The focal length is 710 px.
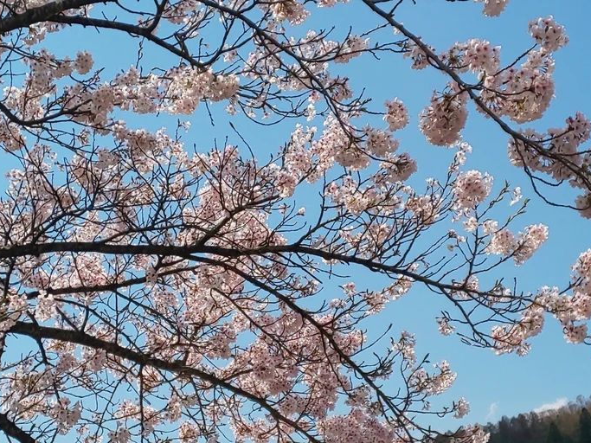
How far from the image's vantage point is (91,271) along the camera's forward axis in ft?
26.5

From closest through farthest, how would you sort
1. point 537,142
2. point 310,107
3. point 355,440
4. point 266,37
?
point 537,142 → point 266,37 → point 310,107 → point 355,440

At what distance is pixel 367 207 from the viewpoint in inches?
239

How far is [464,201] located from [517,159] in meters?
2.61

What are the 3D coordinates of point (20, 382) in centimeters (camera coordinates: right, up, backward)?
(-231, -136, -597)

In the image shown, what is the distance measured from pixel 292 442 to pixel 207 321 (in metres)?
1.53

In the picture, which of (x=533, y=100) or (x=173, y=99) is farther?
(x=173, y=99)

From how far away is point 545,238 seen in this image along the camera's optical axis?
21.5 feet

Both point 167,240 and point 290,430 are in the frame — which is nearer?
point 167,240

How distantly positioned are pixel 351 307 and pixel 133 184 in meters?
2.40

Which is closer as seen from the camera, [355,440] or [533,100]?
[533,100]

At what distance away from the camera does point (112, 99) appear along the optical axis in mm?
5428

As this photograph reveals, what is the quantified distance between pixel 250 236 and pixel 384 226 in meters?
1.47

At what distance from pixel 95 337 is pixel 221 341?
1.38 metres

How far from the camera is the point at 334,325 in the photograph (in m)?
6.88

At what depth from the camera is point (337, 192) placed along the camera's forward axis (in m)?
6.50

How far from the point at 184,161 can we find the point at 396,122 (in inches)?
117

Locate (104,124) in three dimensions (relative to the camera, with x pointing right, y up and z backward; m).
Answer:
(-1.54, 0.78, -5.70)

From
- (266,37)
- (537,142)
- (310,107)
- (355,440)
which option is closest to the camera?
(537,142)

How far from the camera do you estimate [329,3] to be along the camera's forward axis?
256 inches

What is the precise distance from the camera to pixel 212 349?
7342 millimetres

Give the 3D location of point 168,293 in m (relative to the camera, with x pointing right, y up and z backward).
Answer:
(-1.36, -0.77, -7.58)

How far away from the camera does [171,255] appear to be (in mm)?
5978
